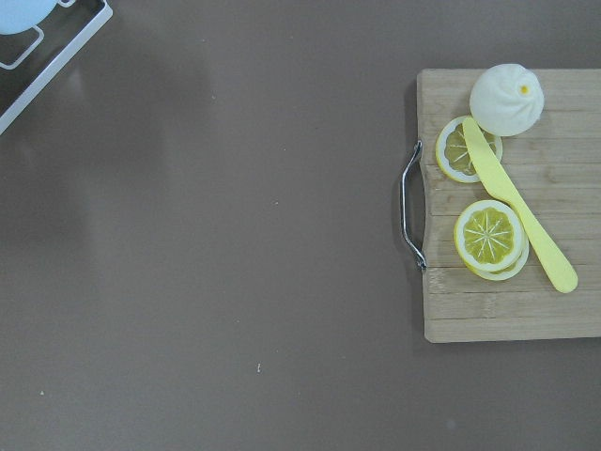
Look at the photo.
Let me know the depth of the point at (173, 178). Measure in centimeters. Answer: roughly 38.9 cm
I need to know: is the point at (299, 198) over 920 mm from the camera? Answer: no
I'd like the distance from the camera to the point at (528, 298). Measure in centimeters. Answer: roughly 38.2 cm
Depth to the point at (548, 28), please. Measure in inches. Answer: roughly 15.9 in
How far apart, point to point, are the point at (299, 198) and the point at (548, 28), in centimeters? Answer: roughly 28.2 cm
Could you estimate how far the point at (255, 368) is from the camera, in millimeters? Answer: roughly 385 mm
